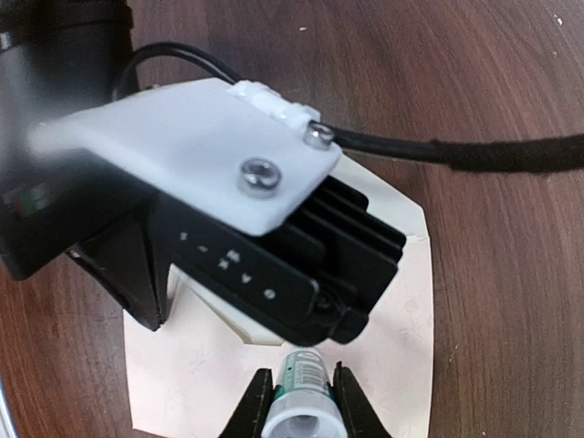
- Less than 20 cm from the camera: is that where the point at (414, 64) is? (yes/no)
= yes
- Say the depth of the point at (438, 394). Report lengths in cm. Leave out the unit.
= 13.0
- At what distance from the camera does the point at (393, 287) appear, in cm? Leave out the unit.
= 14.1
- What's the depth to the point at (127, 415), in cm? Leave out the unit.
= 13.6
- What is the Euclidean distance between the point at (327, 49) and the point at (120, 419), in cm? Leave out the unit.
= 25.4
